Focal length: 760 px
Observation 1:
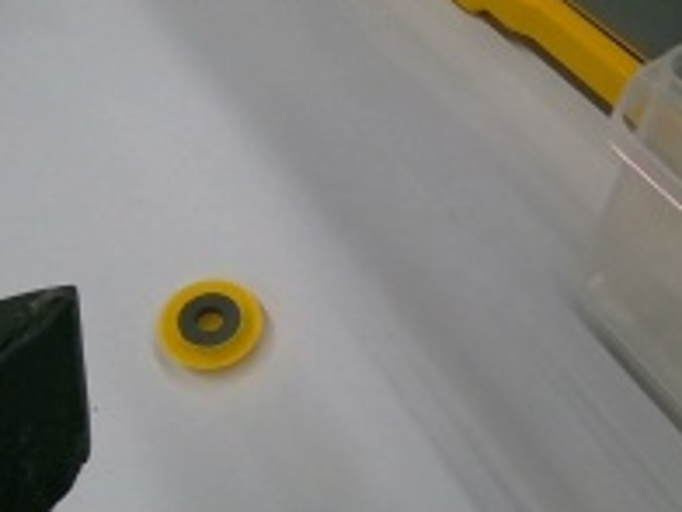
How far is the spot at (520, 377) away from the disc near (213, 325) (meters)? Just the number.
0.090
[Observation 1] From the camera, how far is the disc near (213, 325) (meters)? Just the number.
0.223
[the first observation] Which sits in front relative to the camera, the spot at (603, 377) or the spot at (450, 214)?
spot at (603, 377)
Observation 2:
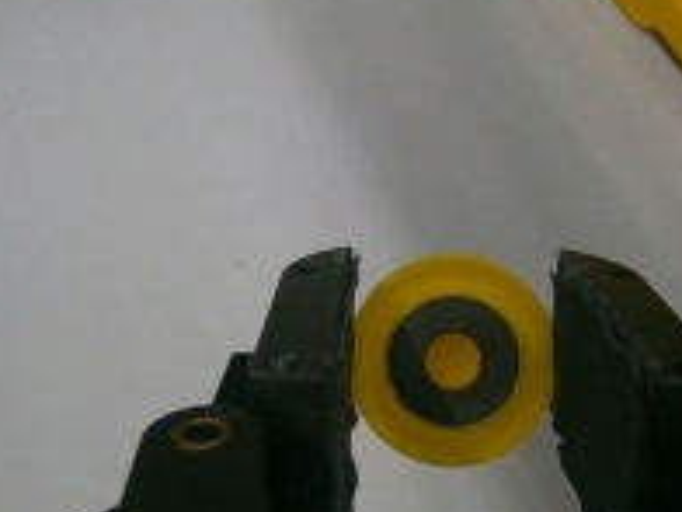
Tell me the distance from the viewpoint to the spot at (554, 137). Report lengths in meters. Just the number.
0.242
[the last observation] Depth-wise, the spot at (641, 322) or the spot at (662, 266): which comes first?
spot at (641, 322)
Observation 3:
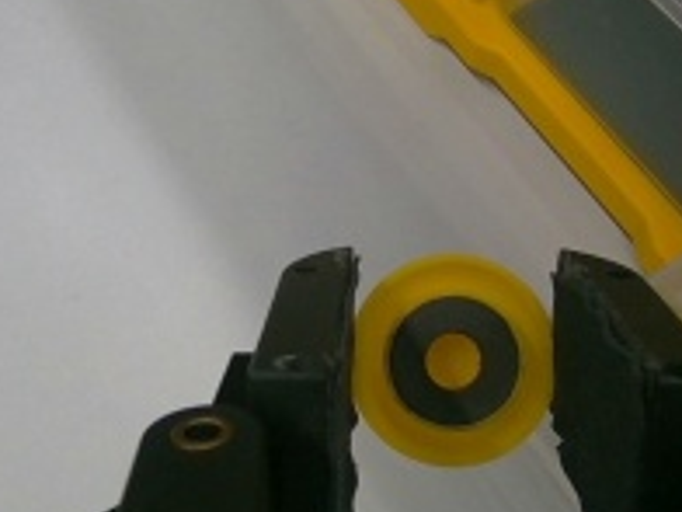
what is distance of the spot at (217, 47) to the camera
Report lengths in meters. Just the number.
0.290
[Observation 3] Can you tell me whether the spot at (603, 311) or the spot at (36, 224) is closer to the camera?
spot at (603, 311)
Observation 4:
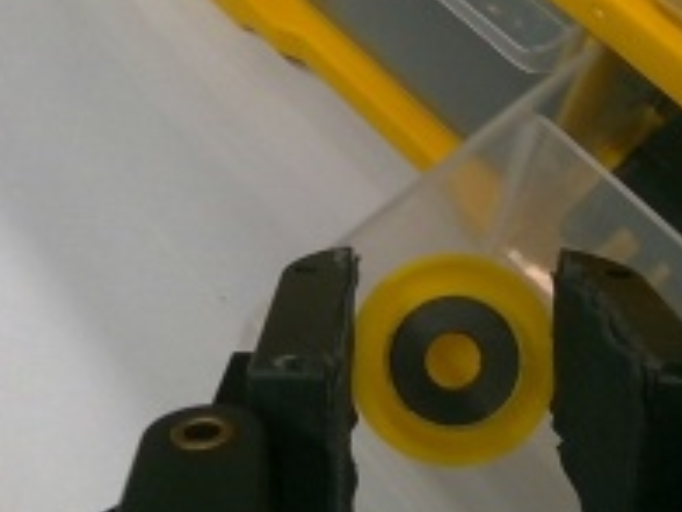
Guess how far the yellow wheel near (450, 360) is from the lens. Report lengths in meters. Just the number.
0.088
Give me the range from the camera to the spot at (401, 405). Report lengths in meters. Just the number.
0.088
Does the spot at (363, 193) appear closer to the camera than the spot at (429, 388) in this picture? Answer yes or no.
no
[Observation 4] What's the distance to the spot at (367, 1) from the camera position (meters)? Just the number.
0.236
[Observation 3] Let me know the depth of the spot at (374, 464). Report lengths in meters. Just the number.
0.227
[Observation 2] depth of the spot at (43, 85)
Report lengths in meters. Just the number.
0.252
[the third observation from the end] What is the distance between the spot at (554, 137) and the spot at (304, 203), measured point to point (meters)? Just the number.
0.084
